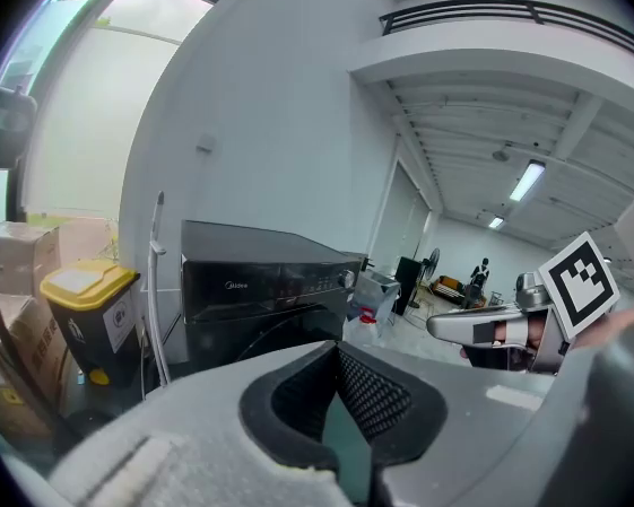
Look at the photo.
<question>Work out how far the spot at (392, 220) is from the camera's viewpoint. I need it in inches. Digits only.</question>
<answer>108.1</answer>
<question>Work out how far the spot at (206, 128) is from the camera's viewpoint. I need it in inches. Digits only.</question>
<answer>28.6</answer>
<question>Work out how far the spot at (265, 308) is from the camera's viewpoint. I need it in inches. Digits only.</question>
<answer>16.1</answer>
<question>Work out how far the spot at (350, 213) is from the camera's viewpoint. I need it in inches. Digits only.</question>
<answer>70.2</answer>
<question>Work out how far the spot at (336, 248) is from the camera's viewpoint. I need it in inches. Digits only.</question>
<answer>70.3</answer>
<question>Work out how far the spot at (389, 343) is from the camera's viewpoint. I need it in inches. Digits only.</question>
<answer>77.3</answer>
